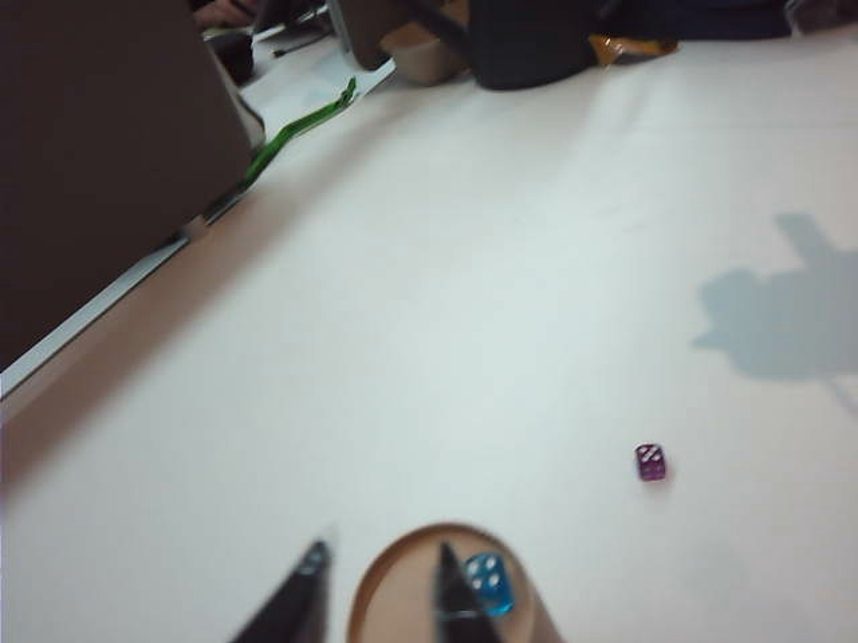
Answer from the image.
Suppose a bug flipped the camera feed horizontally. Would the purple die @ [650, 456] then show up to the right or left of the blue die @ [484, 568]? left
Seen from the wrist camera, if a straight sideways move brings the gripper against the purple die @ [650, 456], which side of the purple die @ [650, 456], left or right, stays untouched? right
